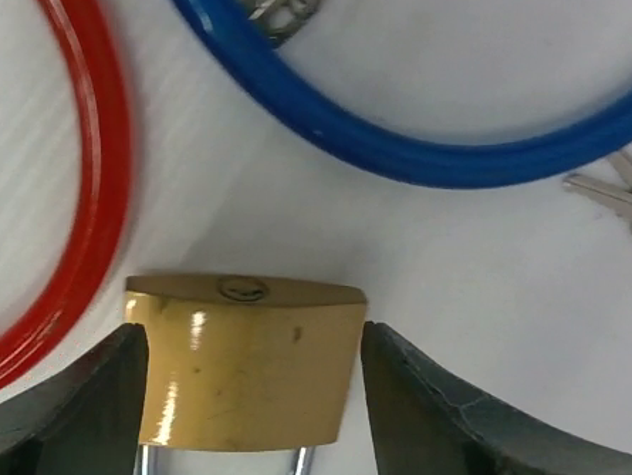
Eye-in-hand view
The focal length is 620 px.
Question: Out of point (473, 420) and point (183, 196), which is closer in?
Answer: point (473, 420)

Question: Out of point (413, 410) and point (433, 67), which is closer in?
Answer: point (413, 410)

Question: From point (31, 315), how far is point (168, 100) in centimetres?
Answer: roughly 7 centimetres

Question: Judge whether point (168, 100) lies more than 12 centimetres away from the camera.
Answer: yes

